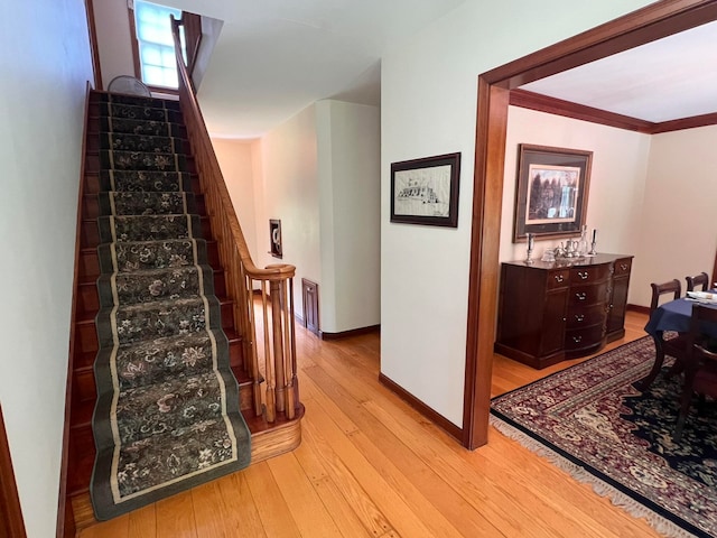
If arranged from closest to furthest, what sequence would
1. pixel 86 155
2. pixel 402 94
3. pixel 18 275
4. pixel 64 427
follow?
pixel 18 275, pixel 64 427, pixel 402 94, pixel 86 155

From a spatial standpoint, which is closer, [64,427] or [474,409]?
[64,427]

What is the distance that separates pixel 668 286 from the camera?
2748 mm

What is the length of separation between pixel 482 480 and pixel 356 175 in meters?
2.90

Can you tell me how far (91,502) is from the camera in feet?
5.30

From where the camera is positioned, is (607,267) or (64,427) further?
(607,267)

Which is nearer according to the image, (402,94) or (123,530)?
(123,530)

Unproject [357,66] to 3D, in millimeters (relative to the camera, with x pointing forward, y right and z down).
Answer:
(2645, -4, -1521)

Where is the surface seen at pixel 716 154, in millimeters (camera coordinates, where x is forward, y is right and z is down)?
(3885, 3955, -1269)

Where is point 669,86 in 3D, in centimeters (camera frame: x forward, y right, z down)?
(295, 260, -153)

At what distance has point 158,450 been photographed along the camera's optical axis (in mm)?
1819

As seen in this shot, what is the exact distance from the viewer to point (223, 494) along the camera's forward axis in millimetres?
1800

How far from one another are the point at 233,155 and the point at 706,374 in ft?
19.0

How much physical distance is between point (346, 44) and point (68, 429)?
2630mm

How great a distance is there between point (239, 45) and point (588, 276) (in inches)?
132

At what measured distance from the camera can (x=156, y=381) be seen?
2.06m

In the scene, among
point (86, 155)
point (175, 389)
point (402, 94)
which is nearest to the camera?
point (175, 389)

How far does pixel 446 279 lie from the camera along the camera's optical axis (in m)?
2.18

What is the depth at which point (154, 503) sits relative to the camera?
1747mm

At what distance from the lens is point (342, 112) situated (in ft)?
11.6

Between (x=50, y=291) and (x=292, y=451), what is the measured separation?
59.1 inches

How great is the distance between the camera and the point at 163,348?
82.7 inches

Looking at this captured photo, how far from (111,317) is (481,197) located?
228 centimetres
